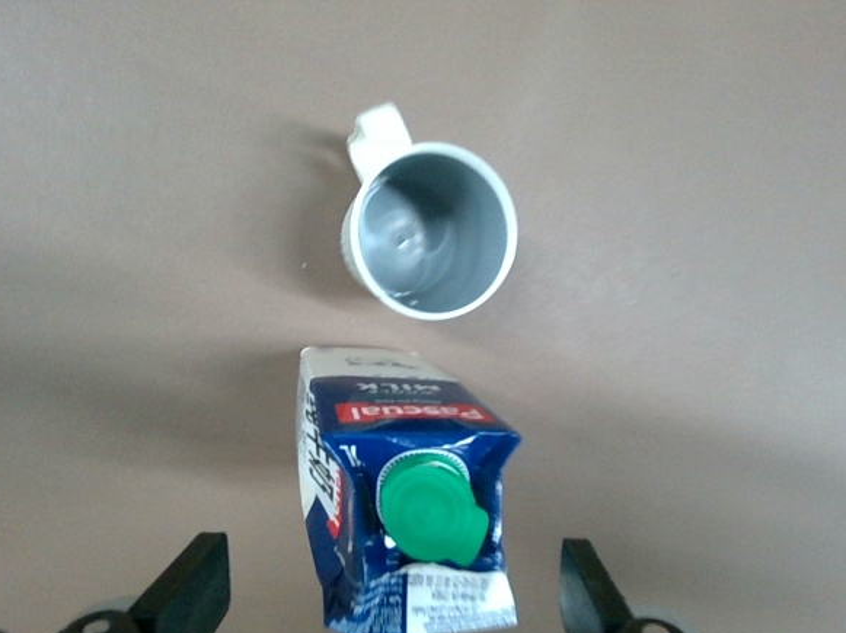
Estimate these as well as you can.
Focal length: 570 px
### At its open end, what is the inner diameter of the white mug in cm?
8 centimeters

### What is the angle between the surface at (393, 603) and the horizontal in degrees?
8 deg

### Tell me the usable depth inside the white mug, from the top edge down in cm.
10 centimeters

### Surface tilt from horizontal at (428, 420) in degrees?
88 deg

